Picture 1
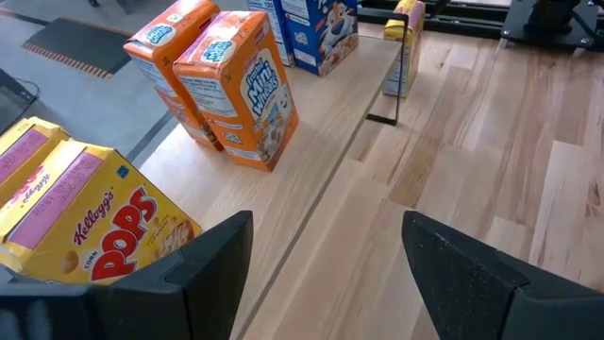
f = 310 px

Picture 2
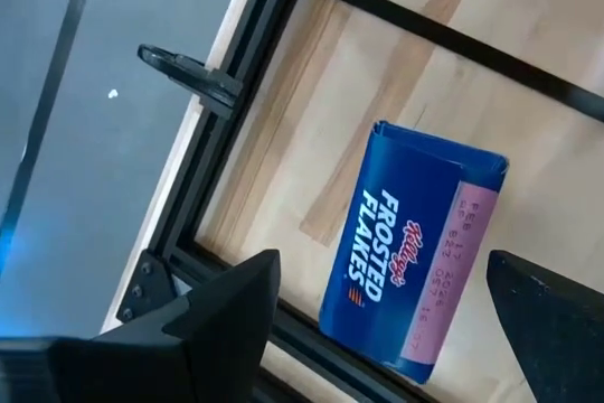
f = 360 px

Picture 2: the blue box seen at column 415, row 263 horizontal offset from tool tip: Right by 0.6cm
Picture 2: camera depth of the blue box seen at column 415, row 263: 10.0cm
